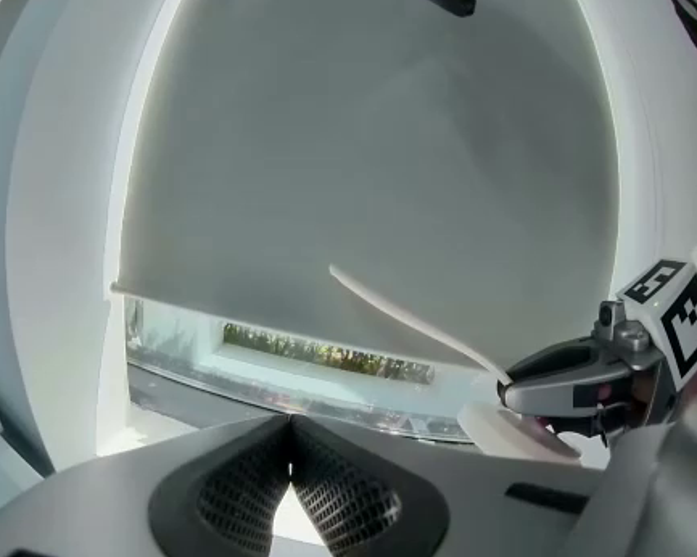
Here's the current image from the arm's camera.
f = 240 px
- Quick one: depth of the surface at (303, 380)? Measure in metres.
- Around 0.68 metres.
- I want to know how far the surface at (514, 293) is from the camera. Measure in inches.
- Around 12 inches.
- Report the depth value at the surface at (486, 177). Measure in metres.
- Around 0.30 metres.
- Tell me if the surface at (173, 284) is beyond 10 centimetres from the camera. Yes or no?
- Yes.
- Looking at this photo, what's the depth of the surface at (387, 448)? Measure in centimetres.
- Around 8 centimetres.
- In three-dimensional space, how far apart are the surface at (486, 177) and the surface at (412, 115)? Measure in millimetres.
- Around 120 millimetres.
